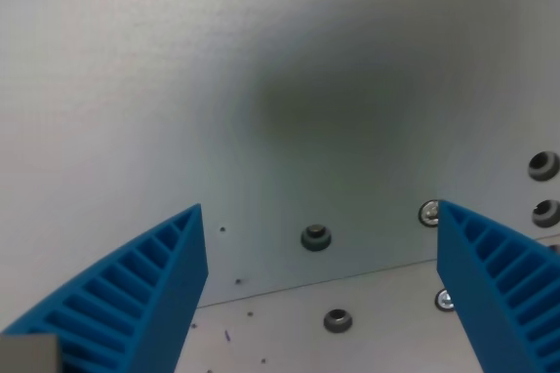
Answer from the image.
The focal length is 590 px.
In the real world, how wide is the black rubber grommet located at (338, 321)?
18 millimetres
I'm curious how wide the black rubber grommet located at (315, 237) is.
18 millimetres
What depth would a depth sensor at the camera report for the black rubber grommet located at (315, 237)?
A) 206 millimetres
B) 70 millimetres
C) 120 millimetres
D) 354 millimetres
D
